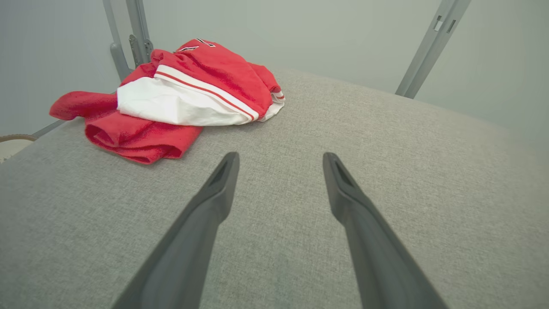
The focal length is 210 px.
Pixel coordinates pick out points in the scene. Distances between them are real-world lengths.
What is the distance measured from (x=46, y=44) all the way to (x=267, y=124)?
0.716 m

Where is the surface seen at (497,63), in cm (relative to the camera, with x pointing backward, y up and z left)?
(-57.2, 24.6, -64.8)

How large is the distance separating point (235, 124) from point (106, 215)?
5.62 inches

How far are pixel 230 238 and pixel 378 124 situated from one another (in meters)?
0.245

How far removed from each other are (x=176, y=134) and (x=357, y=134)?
212 mm

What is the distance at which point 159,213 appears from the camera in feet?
0.554

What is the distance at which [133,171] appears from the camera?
0.193 meters

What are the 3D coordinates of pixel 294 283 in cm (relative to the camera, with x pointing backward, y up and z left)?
(-14.7, -9.6, -1.5)

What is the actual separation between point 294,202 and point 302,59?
0.637 metres

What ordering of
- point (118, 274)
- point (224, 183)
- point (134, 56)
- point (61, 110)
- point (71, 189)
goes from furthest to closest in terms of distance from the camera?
1. point (134, 56)
2. point (61, 110)
3. point (71, 189)
4. point (118, 274)
5. point (224, 183)

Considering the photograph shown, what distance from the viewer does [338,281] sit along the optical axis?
0.491 ft

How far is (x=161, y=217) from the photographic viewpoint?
0.548 ft

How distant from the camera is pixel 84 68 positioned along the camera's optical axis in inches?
25.78

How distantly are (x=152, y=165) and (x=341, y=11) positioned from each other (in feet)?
2.153

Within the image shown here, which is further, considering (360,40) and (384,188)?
(360,40)

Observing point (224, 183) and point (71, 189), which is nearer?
point (224, 183)

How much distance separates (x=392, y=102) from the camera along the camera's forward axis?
0.368 meters

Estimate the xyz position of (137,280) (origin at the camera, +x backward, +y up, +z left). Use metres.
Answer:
(-0.052, -0.034, 0.035)

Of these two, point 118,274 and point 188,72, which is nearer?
point 118,274

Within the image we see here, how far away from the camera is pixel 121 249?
0.148m

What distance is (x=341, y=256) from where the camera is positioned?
0.527ft

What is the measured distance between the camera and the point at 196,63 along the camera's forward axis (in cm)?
28.7

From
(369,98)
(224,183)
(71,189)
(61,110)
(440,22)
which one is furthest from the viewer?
(440,22)
